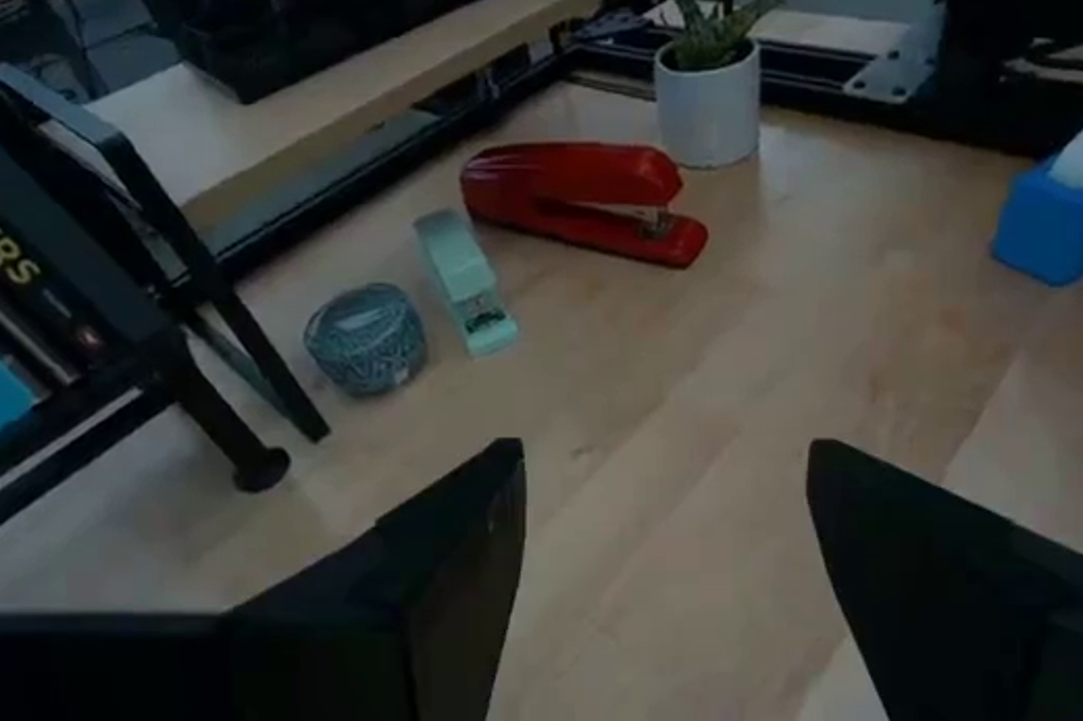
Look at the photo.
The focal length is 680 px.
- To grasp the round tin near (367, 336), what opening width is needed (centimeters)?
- Approx. 6.0 cm.
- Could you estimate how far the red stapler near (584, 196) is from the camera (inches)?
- Approx. 16.9 in.
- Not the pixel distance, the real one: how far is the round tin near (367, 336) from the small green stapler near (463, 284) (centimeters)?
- Approx. 5.9 cm.
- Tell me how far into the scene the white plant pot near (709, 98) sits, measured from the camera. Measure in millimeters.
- Approx. 462 mm.
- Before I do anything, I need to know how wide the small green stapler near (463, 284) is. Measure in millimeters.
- Approx. 30 mm.
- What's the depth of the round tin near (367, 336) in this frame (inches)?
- Approx. 14.4 in.
